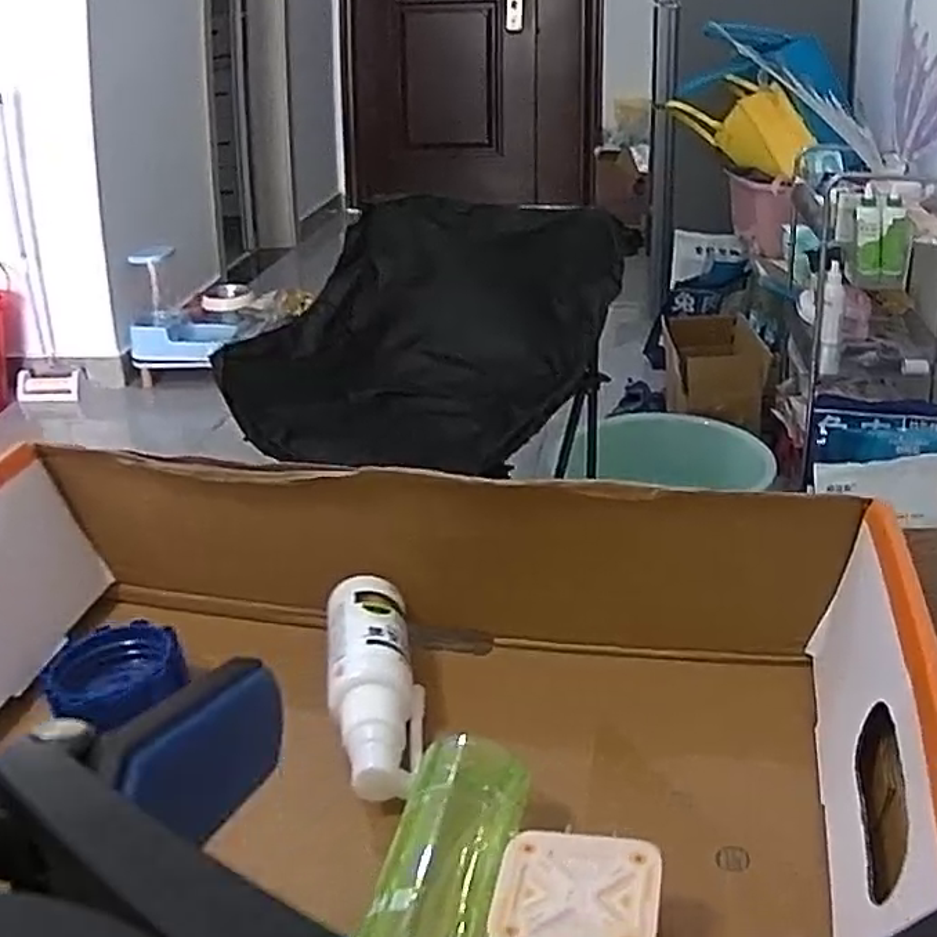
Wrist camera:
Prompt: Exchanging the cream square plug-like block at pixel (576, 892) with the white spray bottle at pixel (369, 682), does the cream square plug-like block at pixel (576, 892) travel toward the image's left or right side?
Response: Left

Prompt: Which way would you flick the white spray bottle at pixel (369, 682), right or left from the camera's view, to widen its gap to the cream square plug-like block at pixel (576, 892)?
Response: Left

